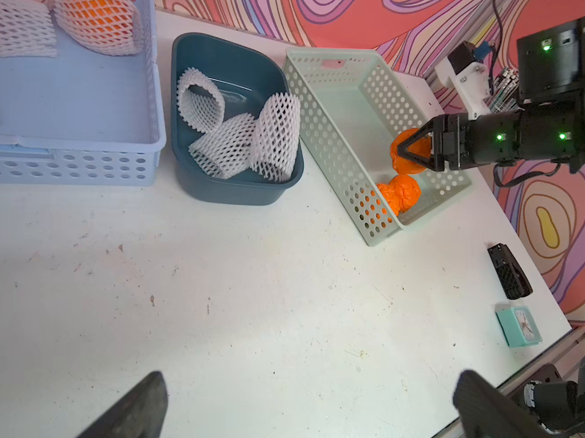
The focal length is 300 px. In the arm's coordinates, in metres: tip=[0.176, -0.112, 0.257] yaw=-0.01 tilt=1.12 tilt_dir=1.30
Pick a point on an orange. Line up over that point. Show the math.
Orange: at (405, 166)
Going straight down, the gripper lands at: (189, 416)
Offset right in the picture ≈ 0.242 m
Offset up in the picture ≈ 0.313 m
Picture right, in the arm's axes = (cos(yaw), sin(yaw)) = (cos(-0.01), sin(-0.01)) = (1.000, -0.010)
Picture up, in the arm's axes = (-sin(yaw), cos(yaw)) = (0.010, 1.000)
Move = offset right × picture right + offset up × picture up = 0.242 × (1.000, -0.010) + 0.313 × (0.010, 1.000) = (0.245, 0.311) m
Target = tip + move = (0.176, -0.112) + (0.245, 0.311) = (0.421, 0.199) m
Length of the move = √(0.245² + 0.311²) = 0.396 m
Lined up before moving (within 0.02 m)? 0.396 ≥ 0.02, so no
